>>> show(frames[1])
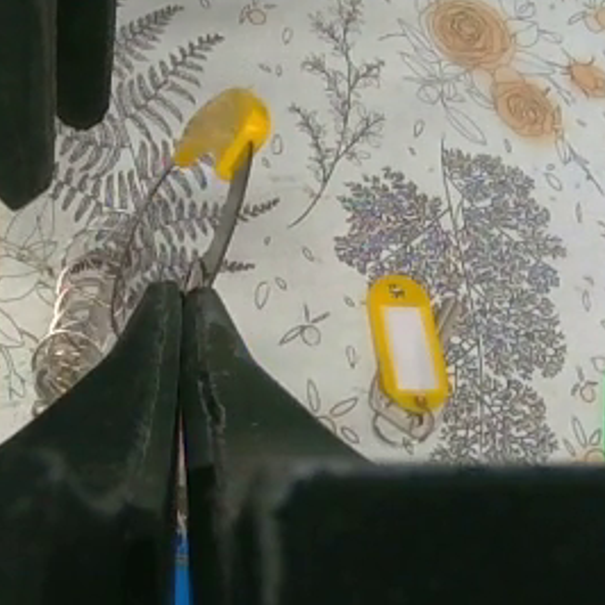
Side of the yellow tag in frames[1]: right.
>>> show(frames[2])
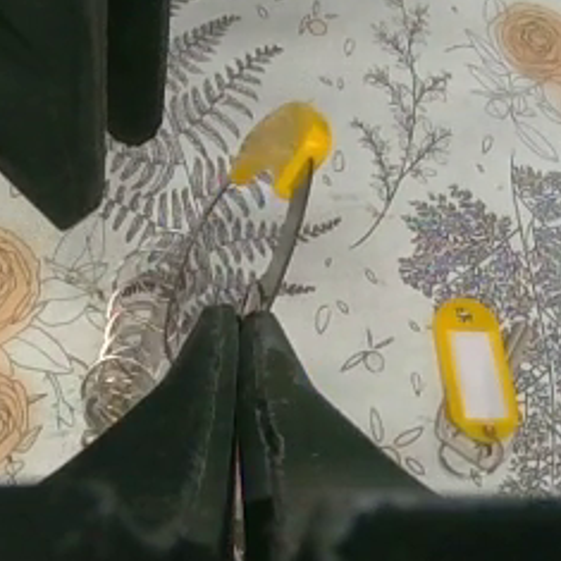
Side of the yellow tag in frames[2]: right.
